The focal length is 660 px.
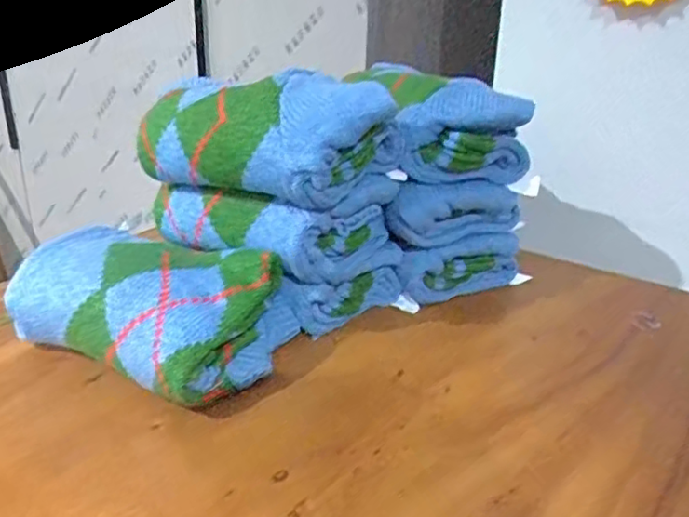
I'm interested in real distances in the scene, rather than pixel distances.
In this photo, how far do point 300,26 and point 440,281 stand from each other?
1.933 feet

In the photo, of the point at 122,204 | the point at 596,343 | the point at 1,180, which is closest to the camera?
the point at 596,343

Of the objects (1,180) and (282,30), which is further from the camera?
(1,180)

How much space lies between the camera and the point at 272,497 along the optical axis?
0.496 m

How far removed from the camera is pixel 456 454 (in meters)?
0.549

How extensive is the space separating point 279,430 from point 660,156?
68.1cm

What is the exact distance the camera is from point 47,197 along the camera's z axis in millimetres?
1879

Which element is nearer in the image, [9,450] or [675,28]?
[9,450]

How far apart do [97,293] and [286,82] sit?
0.275 meters

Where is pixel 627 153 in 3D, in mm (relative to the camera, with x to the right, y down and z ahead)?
(441, -164, 1038)

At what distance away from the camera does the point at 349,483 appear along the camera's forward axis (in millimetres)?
516

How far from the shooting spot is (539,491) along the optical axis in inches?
19.86

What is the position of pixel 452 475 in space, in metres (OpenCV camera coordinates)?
(0.085, 0.172, 0.527)

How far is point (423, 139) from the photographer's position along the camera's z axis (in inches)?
28.02

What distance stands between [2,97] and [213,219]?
4.742 feet

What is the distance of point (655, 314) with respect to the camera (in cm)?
77.1

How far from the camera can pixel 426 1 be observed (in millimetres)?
1044

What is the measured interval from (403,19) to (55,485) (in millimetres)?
867

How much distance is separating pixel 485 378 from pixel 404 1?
667mm

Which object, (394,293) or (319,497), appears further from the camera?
(394,293)

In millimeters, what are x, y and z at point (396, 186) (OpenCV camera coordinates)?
(56, -78, 721)

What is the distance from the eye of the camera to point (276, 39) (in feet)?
3.890

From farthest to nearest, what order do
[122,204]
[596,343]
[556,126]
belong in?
[122,204] > [556,126] > [596,343]
